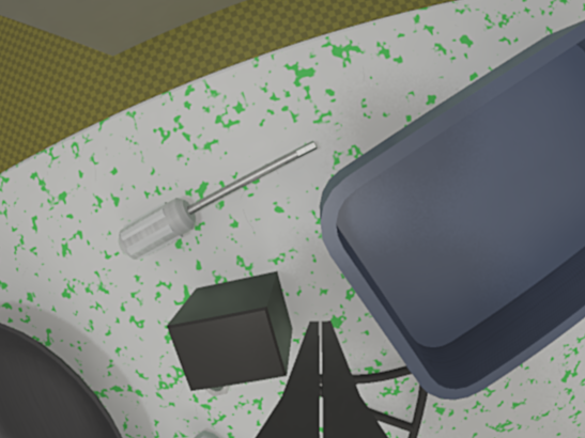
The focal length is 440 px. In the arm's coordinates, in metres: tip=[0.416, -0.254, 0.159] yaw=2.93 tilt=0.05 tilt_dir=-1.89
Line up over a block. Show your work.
Block: at (233, 332)
Where the gripper would land: (318, 267)
Error right in the image ≈ -0.037 m
Error up in the image ≈ -0.013 m
Image right, in the arm's axes = (cos(yaw), sin(yaw)) = (cos(2.93), sin(2.93)) = (-0.978, 0.210)
Image up, in the arm's axes = (-sin(yaw), cos(yaw)) = (-0.210, -0.978)
Move = error right * image right + error up * image up = -0.037 * (-0.978, 0.210) + (-0.013) * (-0.210, -0.978) = (0.039, 0.005) m
Goal = tip + move = (0.416, -0.254) + (0.039, 0.005) = (0.455, -0.249) m
Length of the move = sqrt(0.039^2 + 0.005^2) = 0.039 m
Lined up already (within 0.02 m)? 0.039 >= 0.02, so no
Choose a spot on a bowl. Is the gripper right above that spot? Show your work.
Bowl: at (20, 412)
Where the gripper would land: (318, 267)
Error right in the image ≈ -0.222 m
Error up in the image ≈ -0.114 m
Image right, in the arm's axes = (cos(yaw), sin(yaw)) = (cos(2.93), sin(2.93)) = (-0.978, 0.210)
Image up, in the arm's axes = (-sin(yaw), cos(yaw)) = (-0.210, -0.978)
Move = error right * image right + error up * image up = -0.222 * (-0.978, 0.210) + (-0.114) * (-0.210, -0.978) = (0.241, 0.065) m
Goal = tip + move = (0.416, -0.254) + (0.241, 0.065) = (0.657, -0.189) m
Length of the move = sqrt(0.241^2 + 0.065^2) = 0.250 m
Lined up (within 0.02 m)? 0.250 >= 0.02, so no
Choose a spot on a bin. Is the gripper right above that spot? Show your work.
Bin: at (514, 205)
Where the gripper would land: (318, 267)
Error right in the image ≈ 0.110 m
Error up in the image ≈ 0.034 m
Image right, in the arm's axes = (cos(yaw), sin(yaw)) = (cos(2.93), sin(2.93)) = (-0.978, 0.210)
Image up, in the arm's axes = (-sin(yaw), cos(yaw)) = (-0.210, -0.978)
Move = error right * image right + error up * image up = 0.110 * (-0.978, 0.210) + 0.034 * (-0.210, -0.978) = (-0.115, -0.010) m
Goal = tip + move = (0.416, -0.254) + (-0.115, -0.010) = (0.301, -0.264) m
Length of the move = sqrt((-0.115)^2 + (-0.010)^2) = 0.115 m
Lined up (within 0.02 m)? 0.115 >= 0.02, so no
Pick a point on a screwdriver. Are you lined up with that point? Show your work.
Screwdriver: at (182, 214)
Where the gripper would land: (318, 267)
Error right in the image ≈ -0.068 m
Error up in the image ≈ 0.034 m
Image right, in the arm's axes = (cos(yaw), sin(yaw)) = (cos(2.93), sin(2.93)) = (-0.978, 0.210)
Image up, in the arm's axes = (-sin(yaw), cos(yaw)) = (-0.210, -0.978)
Move = error right * image right + error up * image up = -0.068 * (-0.978, 0.210) + 0.034 * (-0.210, -0.978) = (0.059, -0.048) m
Goal = tip + move = (0.416, -0.254) + (0.059, -0.048) = (0.475, -0.302) m
Length of the move = sqrt(0.059^2 + (-0.048)^2) = 0.076 m
Lined up (within 0.02 m)? 0.076 >= 0.02, so no
